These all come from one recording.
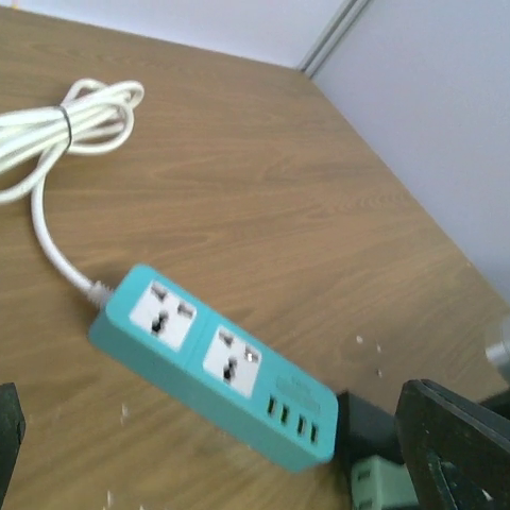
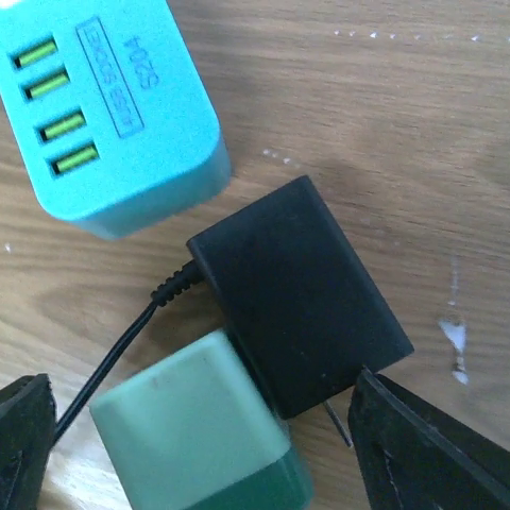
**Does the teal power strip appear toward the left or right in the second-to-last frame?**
left

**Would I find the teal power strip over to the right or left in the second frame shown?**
left

